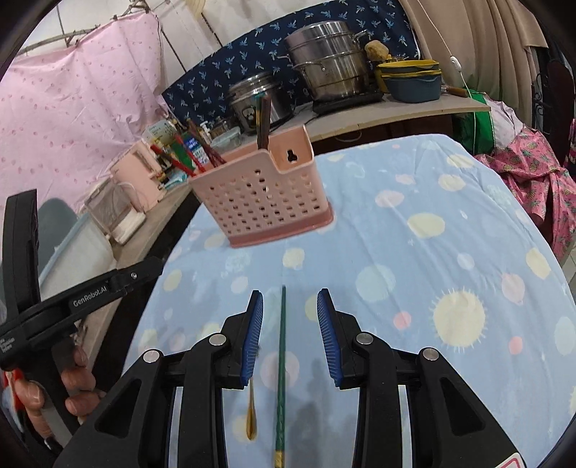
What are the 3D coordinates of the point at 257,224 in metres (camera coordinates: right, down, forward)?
(-0.050, -0.028, 0.349)

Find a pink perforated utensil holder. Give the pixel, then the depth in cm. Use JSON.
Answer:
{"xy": [266, 205], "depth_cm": 32.0}

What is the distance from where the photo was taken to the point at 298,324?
240 mm

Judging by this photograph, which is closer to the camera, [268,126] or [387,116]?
[268,126]

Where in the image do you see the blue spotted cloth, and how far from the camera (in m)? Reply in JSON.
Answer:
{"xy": [413, 252], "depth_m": 0.241}

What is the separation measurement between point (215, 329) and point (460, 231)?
35.4 centimetres

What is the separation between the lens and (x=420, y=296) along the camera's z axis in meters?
0.20

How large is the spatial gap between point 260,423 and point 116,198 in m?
0.88

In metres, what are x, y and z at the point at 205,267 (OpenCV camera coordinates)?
(-0.151, 0.046, 0.379)

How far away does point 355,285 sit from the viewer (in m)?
0.25

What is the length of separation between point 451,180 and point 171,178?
3.388ft

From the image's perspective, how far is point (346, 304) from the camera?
0.23 m

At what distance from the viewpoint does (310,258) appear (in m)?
0.30

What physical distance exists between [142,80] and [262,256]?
1275 millimetres

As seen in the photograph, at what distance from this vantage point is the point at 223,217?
0.34m

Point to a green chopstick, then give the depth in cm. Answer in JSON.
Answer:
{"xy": [281, 360], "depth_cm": 21.5}

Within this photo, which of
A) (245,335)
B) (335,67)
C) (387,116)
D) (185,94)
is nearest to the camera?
(245,335)

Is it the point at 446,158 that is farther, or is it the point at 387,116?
the point at 387,116

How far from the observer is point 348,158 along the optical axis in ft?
1.53

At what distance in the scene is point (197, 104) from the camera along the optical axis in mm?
1066
